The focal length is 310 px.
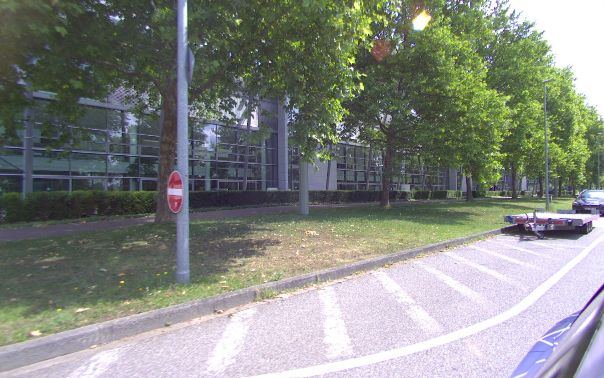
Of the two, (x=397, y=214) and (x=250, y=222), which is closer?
(x=250, y=222)

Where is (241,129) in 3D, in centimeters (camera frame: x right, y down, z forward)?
(-654, -626, 3645)

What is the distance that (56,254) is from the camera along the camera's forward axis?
22.8 ft

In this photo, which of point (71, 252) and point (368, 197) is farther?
point (368, 197)

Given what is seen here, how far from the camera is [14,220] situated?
14.4 m

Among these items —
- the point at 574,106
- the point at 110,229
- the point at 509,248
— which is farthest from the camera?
the point at 574,106

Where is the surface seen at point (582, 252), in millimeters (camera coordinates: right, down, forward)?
(6631, 1512, 7282)

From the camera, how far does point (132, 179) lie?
30.1m

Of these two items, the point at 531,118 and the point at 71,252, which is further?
the point at 531,118

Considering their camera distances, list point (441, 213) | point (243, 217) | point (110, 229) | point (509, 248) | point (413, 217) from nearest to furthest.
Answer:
1. point (509, 248)
2. point (110, 229)
3. point (413, 217)
4. point (243, 217)
5. point (441, 213)

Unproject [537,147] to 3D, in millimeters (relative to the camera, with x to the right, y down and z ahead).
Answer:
(18273, -2800, 23828)

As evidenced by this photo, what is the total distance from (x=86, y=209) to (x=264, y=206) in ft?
34.4

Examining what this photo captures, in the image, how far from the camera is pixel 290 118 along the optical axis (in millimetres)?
8617

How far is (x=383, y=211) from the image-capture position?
1744cm

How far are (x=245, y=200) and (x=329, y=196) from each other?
326 inches

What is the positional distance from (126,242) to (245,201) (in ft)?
44.0

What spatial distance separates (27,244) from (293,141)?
7428 millimetres

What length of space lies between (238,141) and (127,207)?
26846mm

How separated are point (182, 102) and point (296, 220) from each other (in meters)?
8.79

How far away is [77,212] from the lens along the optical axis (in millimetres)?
15960

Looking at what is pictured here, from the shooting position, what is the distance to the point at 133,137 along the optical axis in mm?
30631

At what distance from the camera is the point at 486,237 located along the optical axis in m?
9.82

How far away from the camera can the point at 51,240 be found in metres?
8.79
